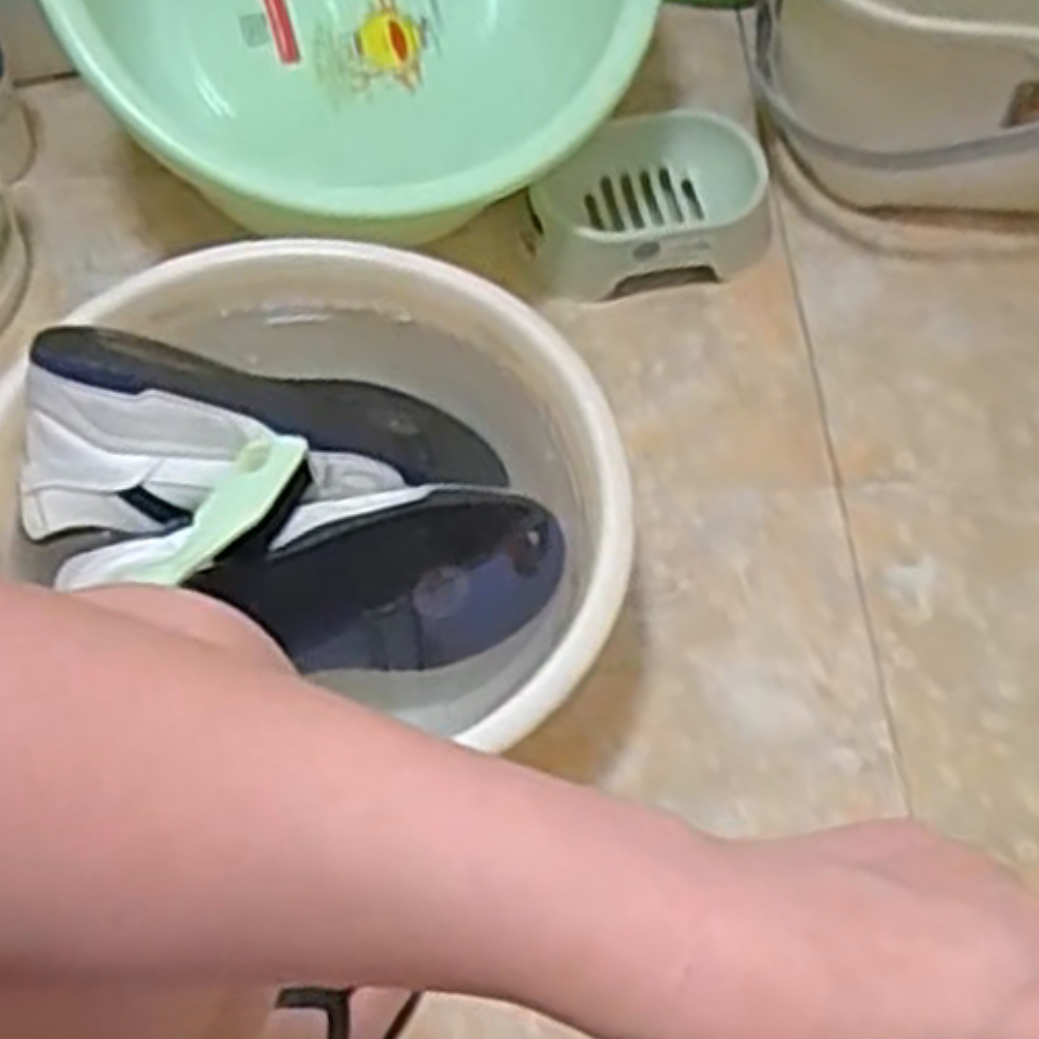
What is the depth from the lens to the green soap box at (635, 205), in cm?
100.3
